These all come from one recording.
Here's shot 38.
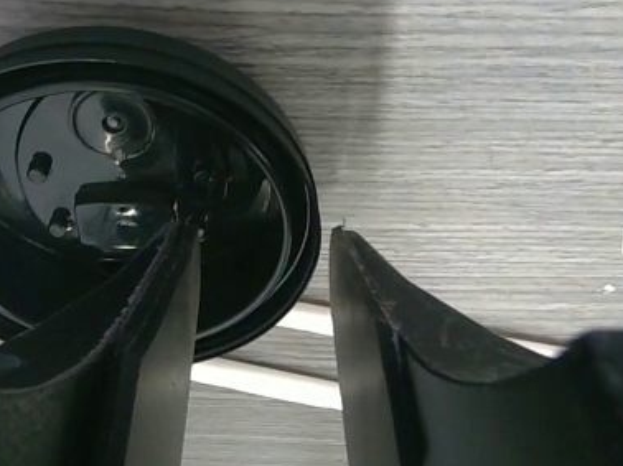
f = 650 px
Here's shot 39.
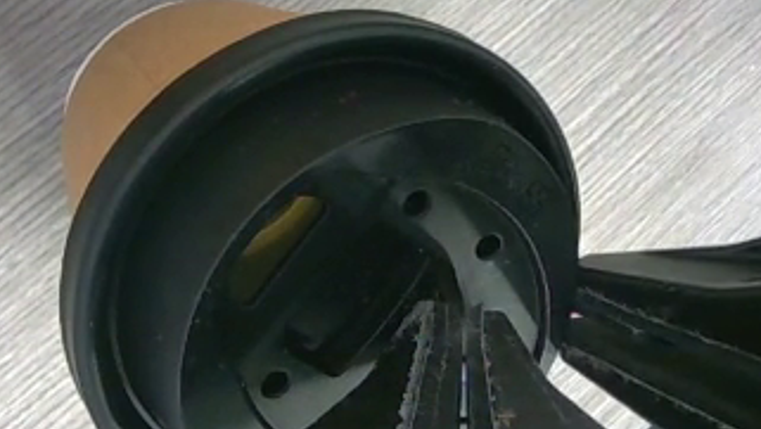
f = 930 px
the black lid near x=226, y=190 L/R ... left
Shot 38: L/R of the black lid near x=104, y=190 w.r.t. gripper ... left
